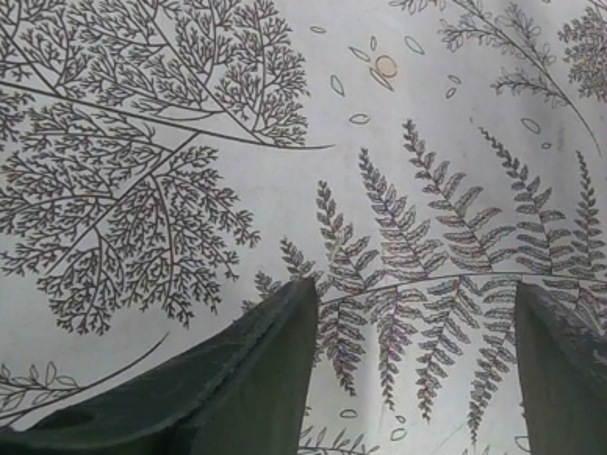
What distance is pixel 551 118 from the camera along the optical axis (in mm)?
234

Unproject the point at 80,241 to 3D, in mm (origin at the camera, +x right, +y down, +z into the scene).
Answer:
(-53, 3, 177)

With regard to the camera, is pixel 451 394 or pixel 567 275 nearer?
pixel 451 394

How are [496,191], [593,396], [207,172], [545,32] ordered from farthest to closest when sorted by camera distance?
[545,32], [496,191], [207,172], [593,396]

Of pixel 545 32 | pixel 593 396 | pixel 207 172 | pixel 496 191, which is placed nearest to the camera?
pixel 593 396

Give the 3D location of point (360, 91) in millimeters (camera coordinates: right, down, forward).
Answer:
(19, -43, 210)

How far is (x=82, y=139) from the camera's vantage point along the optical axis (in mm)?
181

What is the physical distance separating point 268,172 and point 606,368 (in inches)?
4.84

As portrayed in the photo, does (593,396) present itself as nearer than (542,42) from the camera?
Yes

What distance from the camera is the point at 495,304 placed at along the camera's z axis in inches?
8.37

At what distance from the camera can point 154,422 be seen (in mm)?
76

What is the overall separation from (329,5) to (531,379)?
0.139m

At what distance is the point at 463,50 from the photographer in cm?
22.6

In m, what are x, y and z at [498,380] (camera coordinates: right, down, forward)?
(0.062, 0.049, 0.208)

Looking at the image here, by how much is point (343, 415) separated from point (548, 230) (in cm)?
9.6

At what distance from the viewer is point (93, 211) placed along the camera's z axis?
0.586 feet

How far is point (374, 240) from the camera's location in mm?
203

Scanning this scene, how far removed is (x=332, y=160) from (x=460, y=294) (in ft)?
0.192

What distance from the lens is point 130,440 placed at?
0.211ft

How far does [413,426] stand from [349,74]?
10.8 cm

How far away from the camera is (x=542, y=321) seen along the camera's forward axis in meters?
0.112

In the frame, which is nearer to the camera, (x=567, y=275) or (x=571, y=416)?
(x=571, y=416)

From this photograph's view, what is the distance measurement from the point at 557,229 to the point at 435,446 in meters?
0.087
